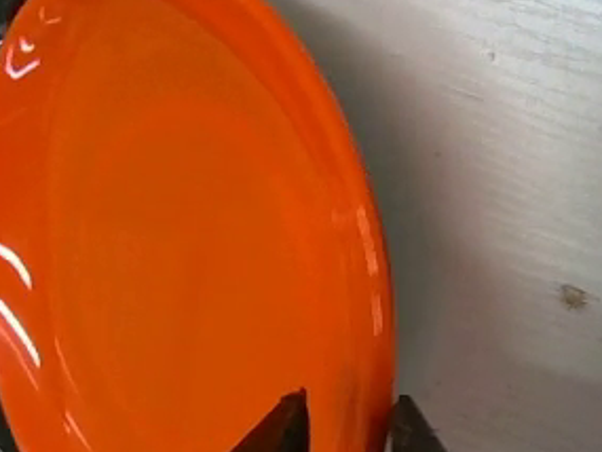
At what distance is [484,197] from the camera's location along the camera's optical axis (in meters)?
0.182

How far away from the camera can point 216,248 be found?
0.665 feet

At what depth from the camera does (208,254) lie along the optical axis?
20.4cm

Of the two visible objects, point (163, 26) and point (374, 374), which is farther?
point (163, 26)

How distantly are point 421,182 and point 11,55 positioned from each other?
0.098 metres

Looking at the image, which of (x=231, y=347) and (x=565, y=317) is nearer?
(x=565, y=317)

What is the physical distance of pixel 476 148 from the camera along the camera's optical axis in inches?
7.11

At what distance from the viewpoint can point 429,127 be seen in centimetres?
18.5

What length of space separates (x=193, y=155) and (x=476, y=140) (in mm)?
66

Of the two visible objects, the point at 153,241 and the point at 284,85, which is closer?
the point at 284,85

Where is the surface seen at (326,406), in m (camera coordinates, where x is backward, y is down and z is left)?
(-0.188, 0.042, -0.006)

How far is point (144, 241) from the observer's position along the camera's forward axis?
21.3 centimetres

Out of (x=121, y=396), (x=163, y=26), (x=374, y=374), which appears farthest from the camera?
(x=121, y=396)

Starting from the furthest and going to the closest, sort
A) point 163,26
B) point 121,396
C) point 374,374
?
1. point 121,396
2. point 163,26
3. point 374,374

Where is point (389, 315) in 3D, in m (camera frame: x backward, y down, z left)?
(-0.164, 0.018, -0.018)

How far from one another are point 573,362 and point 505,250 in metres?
0.030

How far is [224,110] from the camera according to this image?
0.193 m

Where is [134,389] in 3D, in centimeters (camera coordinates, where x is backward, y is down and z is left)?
(-22.3, 4.4, 4.4)

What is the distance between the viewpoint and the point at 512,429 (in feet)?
0.620

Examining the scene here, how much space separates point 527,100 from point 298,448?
0.300 feet

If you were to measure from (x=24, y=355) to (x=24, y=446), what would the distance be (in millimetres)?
25

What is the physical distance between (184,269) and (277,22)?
0.068 metres

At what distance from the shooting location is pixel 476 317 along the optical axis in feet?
0.616
